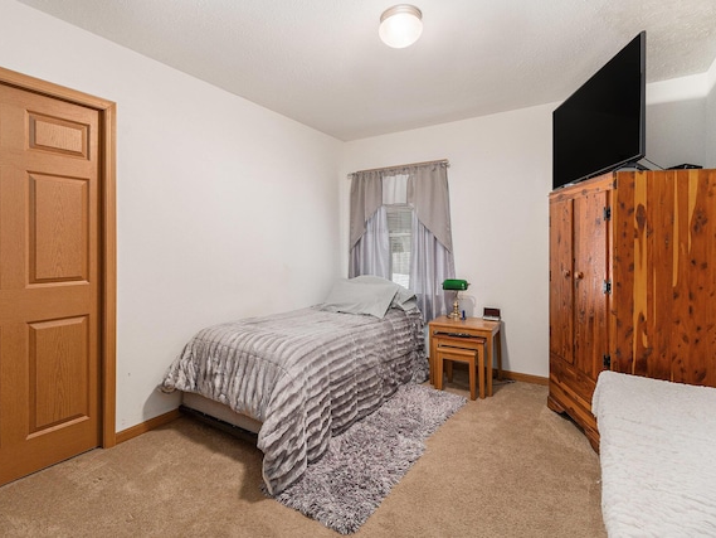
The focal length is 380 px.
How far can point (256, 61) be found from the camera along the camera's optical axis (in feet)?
8.55

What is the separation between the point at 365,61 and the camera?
261 cm

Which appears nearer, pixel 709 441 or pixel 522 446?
pixel 709 441

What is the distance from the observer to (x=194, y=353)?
8.65ft

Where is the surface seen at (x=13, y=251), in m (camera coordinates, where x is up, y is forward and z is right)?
(0.10, 1.97, -1.87)

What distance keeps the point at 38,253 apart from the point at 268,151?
2039 mm

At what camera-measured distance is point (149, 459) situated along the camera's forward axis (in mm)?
2217

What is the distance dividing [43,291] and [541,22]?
128 inches

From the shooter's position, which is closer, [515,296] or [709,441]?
[709,441]

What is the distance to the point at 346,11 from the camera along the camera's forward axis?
2.05m

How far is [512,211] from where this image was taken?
11.9 feet

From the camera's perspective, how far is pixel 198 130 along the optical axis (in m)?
2.88

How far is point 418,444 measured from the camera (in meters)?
2.39

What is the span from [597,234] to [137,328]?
3018 millimetres

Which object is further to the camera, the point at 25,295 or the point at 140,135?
the point at 140,135

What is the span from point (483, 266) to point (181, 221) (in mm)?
2785

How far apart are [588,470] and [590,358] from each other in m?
0.66

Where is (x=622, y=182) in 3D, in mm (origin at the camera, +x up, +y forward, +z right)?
(489, 2180, 1483)

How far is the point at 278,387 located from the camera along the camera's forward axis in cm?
206

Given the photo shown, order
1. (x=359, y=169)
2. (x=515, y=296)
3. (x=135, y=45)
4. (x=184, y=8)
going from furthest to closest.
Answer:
(x=359, y=169), (x=515, y=296), (x=135, y=45), (x=184, y=8)

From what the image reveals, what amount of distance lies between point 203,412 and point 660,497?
8.40ft

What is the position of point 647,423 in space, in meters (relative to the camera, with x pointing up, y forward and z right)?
(-0.51, 1.28, 0.95)

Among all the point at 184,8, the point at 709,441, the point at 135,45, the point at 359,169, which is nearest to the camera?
the point at 709,441
